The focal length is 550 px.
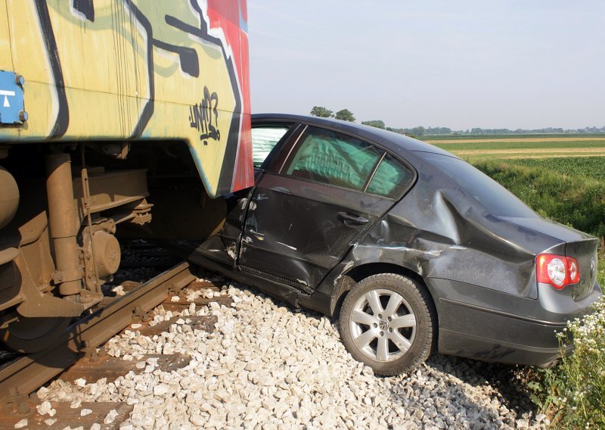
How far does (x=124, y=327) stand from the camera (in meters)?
4.64

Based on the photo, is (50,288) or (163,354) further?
(163,354)

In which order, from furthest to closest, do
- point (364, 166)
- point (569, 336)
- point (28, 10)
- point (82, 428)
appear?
point (364, 166)
point (569, 336)
point (82, 428)
point (28, 10)

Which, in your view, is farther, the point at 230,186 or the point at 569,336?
the point at 230,186

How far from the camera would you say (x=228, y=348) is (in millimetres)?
4285

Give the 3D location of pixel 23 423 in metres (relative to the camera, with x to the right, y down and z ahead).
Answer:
(-1.60, 1.19, 3.16)

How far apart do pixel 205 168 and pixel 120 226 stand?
174 cm

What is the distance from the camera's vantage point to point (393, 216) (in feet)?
14.5

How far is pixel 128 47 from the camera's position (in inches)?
132

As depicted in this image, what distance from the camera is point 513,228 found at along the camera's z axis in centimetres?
405

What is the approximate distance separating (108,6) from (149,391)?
94.0 inches

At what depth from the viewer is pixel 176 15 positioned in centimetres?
396

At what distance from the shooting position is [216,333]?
4.59 metres

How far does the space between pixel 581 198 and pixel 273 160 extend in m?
13.3

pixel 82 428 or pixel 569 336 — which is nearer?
pixel 82 428

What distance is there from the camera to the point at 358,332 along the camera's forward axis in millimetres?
4465

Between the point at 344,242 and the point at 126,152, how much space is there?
1887 mm

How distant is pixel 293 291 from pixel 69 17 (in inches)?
116

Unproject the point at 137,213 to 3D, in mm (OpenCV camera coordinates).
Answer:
(-1424, -16, 4754)

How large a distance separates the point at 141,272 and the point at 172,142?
2256 millimetres

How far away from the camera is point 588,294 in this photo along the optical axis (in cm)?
422

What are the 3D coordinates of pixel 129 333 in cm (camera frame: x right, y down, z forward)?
(-142, 97, 452)

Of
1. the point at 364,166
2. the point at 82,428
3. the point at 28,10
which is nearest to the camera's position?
the point at 28,10
